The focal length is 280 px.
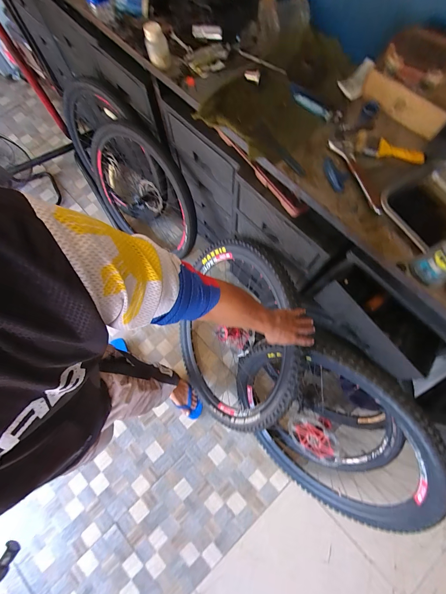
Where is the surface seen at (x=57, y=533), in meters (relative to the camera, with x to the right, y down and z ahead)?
(-0.715, 1.028, 1.193)

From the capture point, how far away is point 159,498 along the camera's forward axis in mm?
1224

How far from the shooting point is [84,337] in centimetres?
23.9

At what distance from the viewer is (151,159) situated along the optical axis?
43.13 inches

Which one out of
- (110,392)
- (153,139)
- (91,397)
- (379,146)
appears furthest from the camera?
(153,139)

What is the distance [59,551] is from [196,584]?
0.599 metres

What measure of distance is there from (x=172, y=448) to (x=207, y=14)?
5.242ft

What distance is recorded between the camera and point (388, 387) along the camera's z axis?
713mm

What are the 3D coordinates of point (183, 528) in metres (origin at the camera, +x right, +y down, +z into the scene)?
(-0.171, 1.004, 1.191)

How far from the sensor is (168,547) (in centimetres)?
117.4

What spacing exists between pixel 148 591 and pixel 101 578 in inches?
7.96

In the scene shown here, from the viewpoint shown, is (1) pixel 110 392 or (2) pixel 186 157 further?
(2) pixel 186 157

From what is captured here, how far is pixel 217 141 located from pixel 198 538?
5.044ft

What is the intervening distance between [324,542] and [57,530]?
1148 mm

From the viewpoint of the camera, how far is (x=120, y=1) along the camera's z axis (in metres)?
0.775

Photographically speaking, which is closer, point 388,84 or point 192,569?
point 388,84

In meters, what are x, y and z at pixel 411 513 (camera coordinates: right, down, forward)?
(0.568, 0.652, 0.828)

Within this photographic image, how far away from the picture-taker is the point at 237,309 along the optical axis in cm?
49.6

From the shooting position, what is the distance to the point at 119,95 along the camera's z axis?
1.058 m

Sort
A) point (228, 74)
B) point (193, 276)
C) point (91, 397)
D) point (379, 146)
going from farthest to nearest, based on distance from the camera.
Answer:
point (228, 74) > point (379, 146) > point (91, 397) > point (193, 276)

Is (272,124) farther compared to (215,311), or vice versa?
(272,124)

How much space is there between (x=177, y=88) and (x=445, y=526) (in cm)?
183.9

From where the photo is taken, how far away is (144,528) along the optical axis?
1193 mm
